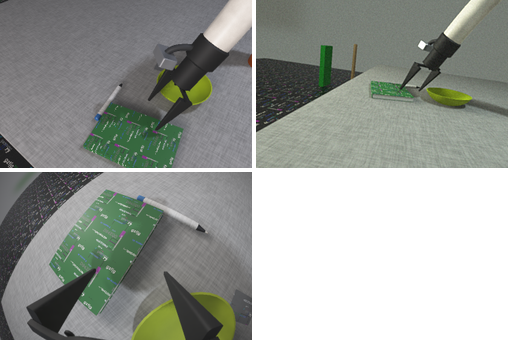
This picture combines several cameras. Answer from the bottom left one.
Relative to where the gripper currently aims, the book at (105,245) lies 40 mm to the left and 32 mm up.
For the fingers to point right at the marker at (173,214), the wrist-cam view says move up.
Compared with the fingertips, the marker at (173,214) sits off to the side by 74 mm to the right.
